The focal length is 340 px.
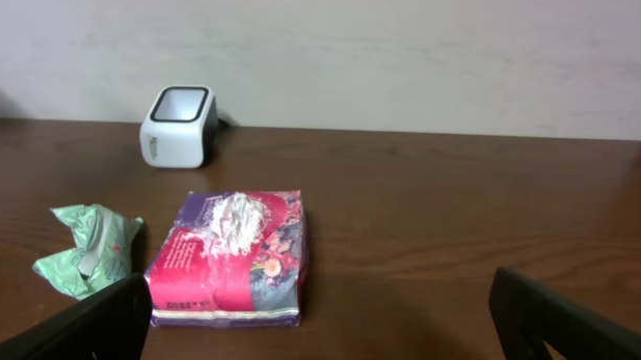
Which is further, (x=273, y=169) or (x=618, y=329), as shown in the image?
(x=273, y=169)

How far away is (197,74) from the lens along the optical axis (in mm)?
552

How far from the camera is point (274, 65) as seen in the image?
1.769 feet

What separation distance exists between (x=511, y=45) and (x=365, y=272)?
425mm

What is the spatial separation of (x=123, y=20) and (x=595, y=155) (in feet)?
2.510

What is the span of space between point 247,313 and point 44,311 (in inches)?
7.04

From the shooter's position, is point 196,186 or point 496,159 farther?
point 496,159

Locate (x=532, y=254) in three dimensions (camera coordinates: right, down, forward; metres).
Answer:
(0.214, 0.076, 0.342)

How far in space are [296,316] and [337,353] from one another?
4.0 centimetres

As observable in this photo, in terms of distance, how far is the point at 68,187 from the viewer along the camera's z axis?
435 mm

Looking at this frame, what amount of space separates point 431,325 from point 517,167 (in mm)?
323

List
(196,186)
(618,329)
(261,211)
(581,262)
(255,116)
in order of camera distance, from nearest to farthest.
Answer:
1. (618,329)
2. (261,211)
3. (581,262)
4. (196,186)
5. (255,116)

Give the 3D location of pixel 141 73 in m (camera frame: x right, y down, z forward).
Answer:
(-0.299, -0.179, 0.555)

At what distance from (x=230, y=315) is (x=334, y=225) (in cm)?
16.0

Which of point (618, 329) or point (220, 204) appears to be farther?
point (220, 204)

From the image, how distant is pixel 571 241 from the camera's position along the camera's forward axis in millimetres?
359

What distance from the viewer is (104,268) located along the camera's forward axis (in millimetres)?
279

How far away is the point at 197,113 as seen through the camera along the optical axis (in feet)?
1.525

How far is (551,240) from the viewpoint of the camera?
360 millimetres

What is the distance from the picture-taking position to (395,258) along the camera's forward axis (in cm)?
33.5

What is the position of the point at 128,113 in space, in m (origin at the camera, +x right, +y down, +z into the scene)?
(-0.345, -0.119, 0.596)

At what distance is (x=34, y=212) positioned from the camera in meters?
0.390

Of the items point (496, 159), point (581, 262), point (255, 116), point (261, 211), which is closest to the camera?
point (261, 211)
